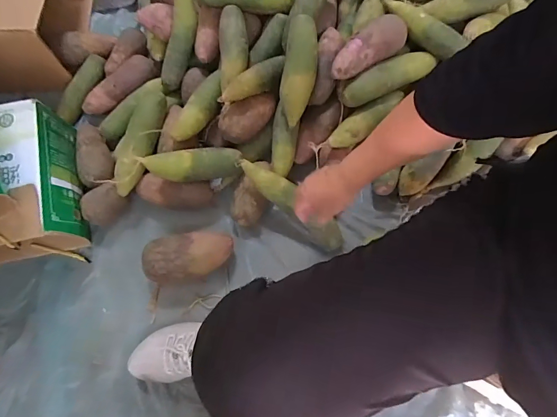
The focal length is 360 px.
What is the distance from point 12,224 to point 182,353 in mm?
359

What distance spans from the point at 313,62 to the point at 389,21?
0.165 metres

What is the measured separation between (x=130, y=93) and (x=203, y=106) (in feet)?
0.657

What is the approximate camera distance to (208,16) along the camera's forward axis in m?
0.746

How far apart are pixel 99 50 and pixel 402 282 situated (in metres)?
0.873

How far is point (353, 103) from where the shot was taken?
27.39 inches

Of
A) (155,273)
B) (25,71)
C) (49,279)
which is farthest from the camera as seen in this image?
(25,71)

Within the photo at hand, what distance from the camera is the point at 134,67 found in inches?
30.60

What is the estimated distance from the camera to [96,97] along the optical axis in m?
0.785

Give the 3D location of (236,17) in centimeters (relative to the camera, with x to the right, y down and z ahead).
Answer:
(-8.3, -38.2, 71.2)

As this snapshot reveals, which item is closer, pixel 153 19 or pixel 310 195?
pixel 310 195

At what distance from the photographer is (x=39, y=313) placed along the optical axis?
67.6 cm

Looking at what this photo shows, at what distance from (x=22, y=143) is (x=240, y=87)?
0.400m

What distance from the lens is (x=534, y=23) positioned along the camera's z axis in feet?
0.823

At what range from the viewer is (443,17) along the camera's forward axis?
734 mm

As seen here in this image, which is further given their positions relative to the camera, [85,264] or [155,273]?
[85,264]

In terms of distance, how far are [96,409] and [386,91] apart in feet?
2.564

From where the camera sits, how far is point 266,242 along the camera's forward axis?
71.9cm

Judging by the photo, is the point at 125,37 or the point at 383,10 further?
the point at 125,37

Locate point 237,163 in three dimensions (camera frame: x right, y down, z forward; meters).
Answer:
(-0.075, -0.083, 0.664)

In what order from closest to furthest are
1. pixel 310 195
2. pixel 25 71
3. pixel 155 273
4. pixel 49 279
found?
pixel 310 195 → pixel 155 273 → pixel 49 279 → pixel 25 71

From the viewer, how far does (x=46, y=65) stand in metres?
0.768

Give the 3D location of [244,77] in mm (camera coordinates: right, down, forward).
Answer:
(-63, -245, 666)
